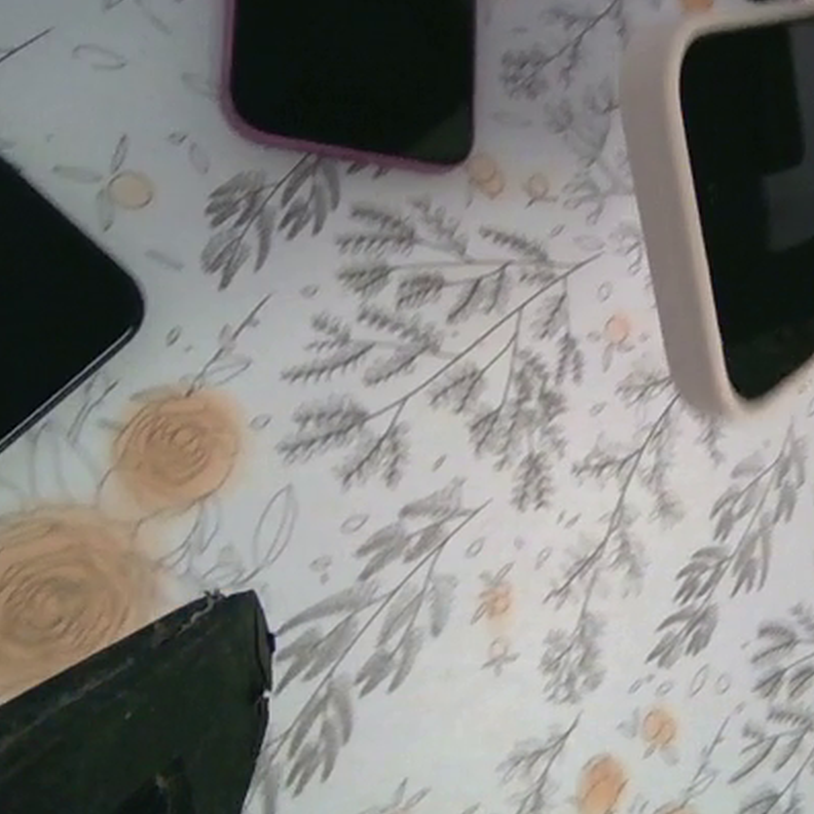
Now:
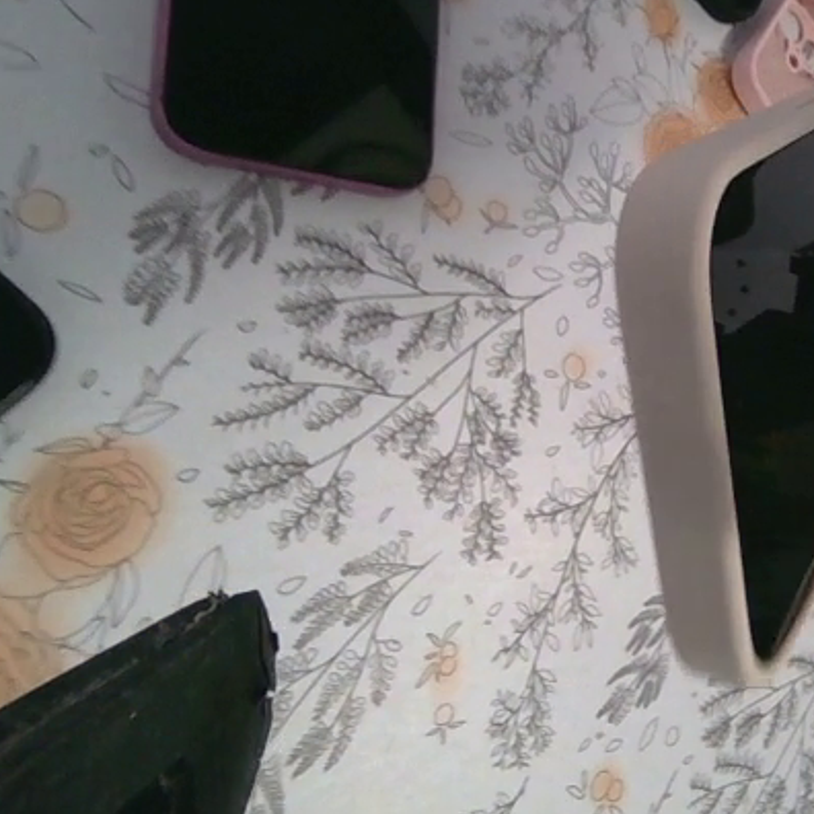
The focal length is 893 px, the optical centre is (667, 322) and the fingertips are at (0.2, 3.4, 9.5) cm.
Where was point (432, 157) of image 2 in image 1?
[474, 137]
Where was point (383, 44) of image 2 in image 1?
[428, 34]
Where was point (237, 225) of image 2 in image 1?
[299, 201]
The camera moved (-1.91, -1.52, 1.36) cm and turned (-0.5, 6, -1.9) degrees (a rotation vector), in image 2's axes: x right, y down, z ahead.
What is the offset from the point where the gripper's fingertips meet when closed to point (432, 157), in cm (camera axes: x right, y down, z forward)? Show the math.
Match in image 1: (474, 137)
Lens distortion: small
Without the rotation = (474, 137) rotated by (0.5, -6, 1.9) degrees = (380, 115)
Parallax in x = 380 - 432 = -52 px
Pixels from centre = 380 - 667 = -287 px
Depth = (focal length * move right - pixels from centre * move ahead) / parallax = (893 * (-1.91) - (-287) * 1.36) / (-52) = (-1705.63 - (-390.32)) / (-52) = -1315.31 / (-52) = 25.3 cm
Right of the camera = (x - centre x) * depth / focal length = (432 - 667) * 25.3 / 893 = -6.7 cm
Down from the camera = (y - centre y) * depth / focal length = (157 - 322) * 25.3 / 893 = -4.7 cm
From the fingertips = (right, down, depth) - fingertips = (-6.7, -4.7, 25.3) - (0.2, 3.4, 9.5) = (-6.9, -8.1, 15.8) cm
Between the fingers? no
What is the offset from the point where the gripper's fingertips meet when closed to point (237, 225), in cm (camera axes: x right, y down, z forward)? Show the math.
Match in image 1: (299, 201)
Lens distortion: small
Without the rotation = (299, 201) rotated by (0.5, -6, 1.9) degrees = (188, 172)
Parallax in y = 172 - 225 = -53 px
Pixels from centre = 172 - 322 = -150 px
Depth = (focal length * move down - pixels from centre * move ahead) / parallax = (893 * (-1.52) - (-150) * 1.36) / (-53) = (-1357.36 - (-204)) / (-53) = -1153.36 / (-53) = 21.8 cm
Right of the camera = (x - centre x) * depth / focal length = (237 - 667) * 21.8 / 893 = -10.5 cm
Down from the camera = (y - centre y) * depth / focal length = (225 - 322) * 21.8 / 893 = -2.4 cm
From the fingertips = (right, down, depth) - fingertips = (-10.5, -2.4, 21.8) - (0.2, 3.4, 9.5) = (-10.7, -5.8, 12.3) cm
Between the fingers? no
